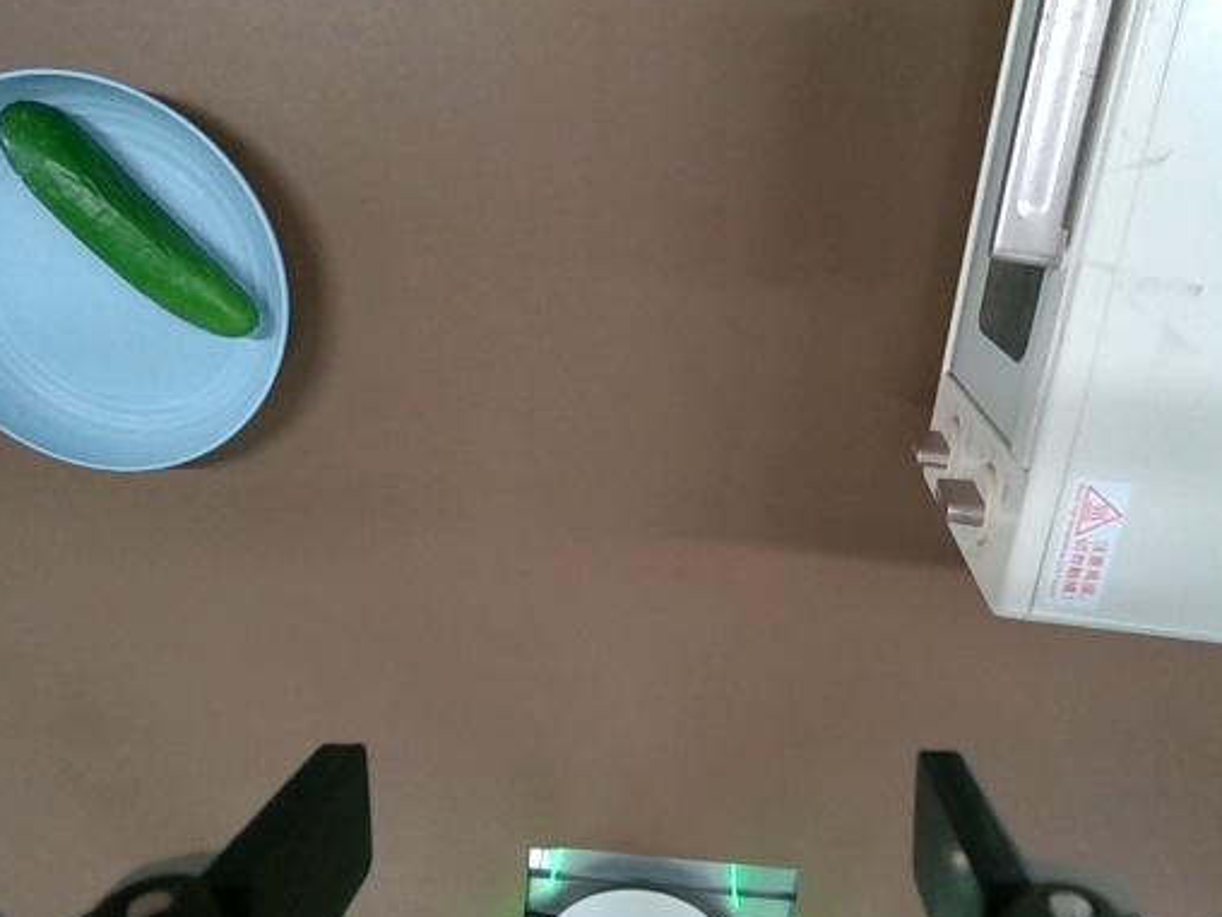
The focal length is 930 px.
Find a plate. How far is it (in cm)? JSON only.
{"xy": [80, 371], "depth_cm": 55.4}
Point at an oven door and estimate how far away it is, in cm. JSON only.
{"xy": [1025, 215], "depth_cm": 34.3}
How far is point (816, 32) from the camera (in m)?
0.496
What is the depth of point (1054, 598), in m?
0.373
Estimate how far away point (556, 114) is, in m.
0.511
